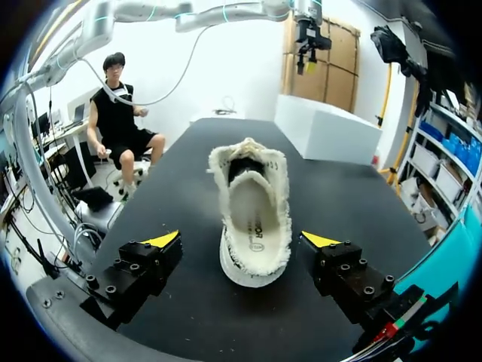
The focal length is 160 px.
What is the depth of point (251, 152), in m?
0.24
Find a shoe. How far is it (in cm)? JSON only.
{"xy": [253, 188], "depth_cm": 19.9}
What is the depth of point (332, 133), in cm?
37.2
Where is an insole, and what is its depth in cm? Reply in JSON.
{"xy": [257, 233], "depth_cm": 18.6}
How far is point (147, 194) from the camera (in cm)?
25.7
